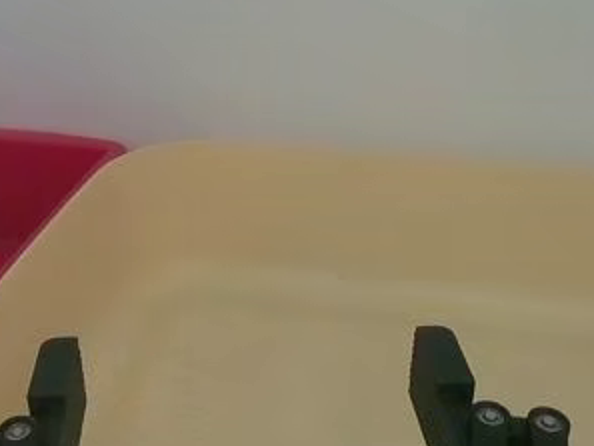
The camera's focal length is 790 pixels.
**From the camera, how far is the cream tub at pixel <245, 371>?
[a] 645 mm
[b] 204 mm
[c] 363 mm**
[c]

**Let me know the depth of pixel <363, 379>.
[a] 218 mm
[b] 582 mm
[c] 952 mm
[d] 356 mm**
[d]

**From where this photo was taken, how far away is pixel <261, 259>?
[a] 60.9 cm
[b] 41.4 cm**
[b]

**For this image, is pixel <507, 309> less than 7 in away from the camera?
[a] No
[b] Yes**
[a]

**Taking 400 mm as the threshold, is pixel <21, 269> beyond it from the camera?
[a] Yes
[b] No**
[b]

